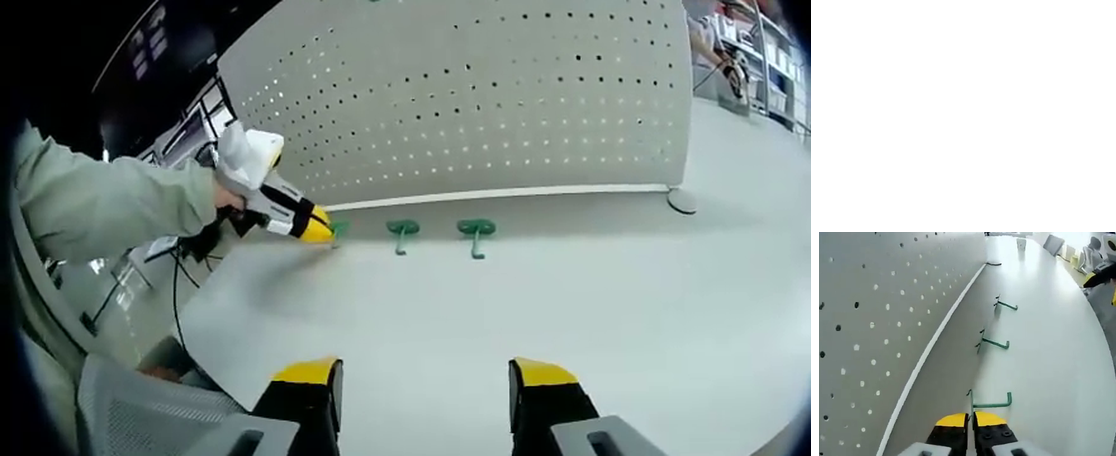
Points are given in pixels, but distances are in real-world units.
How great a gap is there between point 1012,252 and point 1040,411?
72.1cm

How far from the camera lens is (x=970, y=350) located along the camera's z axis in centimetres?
18.5

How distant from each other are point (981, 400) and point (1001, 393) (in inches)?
1.03

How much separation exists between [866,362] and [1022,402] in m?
0.175

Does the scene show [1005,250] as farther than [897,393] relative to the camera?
Yes

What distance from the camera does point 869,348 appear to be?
0.095 meters

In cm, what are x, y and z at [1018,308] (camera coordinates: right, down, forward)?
(10.0, -6.9, 22.8)

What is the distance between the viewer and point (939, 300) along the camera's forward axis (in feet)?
0.647

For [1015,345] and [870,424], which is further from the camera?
[1015,345]

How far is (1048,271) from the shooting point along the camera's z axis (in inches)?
13.70

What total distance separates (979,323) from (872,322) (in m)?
0.165

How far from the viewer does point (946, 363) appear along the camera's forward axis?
0.579 feet

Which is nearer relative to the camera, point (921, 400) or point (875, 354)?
point (875, 354)

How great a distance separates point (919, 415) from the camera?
135mm

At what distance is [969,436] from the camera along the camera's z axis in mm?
113

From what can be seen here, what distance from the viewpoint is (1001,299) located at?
0.830ft

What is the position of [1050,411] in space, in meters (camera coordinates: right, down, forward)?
(0.101, 0.079, 0.115)

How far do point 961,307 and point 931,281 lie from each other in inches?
3.73

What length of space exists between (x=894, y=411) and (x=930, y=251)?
22.5 centimetres

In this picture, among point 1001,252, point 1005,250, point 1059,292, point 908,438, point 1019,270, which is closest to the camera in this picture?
point 908,438

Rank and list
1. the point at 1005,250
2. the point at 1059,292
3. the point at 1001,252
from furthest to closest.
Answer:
1. the point at 1005,250
2. the point at 1001,252
3. the point at 1059,292

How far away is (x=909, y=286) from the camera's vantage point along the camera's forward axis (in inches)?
5.11

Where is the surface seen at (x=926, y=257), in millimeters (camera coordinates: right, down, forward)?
(-56, -120, 139)
